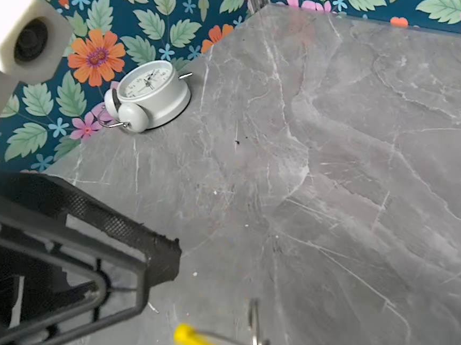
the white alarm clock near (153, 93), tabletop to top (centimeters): 5
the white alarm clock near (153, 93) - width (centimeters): 14
